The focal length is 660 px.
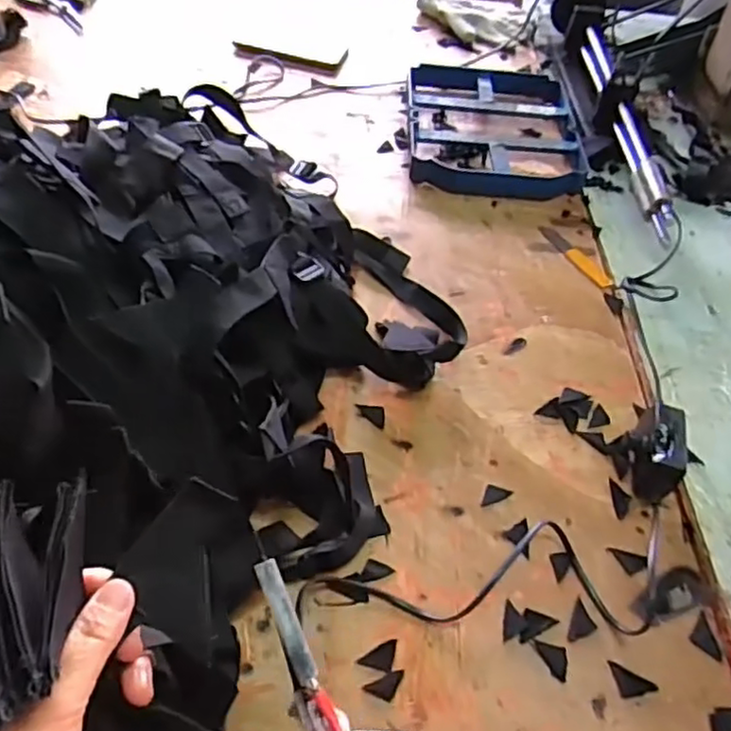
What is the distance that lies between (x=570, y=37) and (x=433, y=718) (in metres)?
0.91

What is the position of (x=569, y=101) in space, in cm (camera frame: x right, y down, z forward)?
(27.8, -35.9, 89.2)

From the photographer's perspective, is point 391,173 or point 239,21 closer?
point 391,173

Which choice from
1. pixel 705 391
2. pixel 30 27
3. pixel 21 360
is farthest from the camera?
pixel 30 27

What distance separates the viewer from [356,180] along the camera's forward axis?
78.2cm

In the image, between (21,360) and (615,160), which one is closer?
(21,360)

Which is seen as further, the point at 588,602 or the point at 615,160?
the point at 615,160

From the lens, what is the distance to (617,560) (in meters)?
0.53

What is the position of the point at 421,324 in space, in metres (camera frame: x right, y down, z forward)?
(0.056, -0.041, 0.657)

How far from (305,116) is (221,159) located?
0.899ft

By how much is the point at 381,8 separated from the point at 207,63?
0.33 m

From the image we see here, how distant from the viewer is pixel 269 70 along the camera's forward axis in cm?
93.0

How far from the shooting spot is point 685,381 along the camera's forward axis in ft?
2.05

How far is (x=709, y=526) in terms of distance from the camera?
534 millimetres

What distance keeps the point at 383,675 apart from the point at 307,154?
0.60 meters

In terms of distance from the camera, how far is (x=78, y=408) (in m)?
0.43

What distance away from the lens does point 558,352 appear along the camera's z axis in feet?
2.12

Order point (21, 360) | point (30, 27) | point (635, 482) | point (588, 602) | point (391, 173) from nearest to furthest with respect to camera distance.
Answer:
point (21, 360) < point (588, 602) < point (635, 482) < point (391, 173) < point (30, 27)

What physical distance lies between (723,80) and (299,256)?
0.68m

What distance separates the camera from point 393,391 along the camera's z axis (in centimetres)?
61.1

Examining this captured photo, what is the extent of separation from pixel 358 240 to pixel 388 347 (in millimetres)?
164

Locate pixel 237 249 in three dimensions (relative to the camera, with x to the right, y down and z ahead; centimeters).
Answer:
(-11.0, -10.0, 57.1)

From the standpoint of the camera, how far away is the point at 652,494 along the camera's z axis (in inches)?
21.16
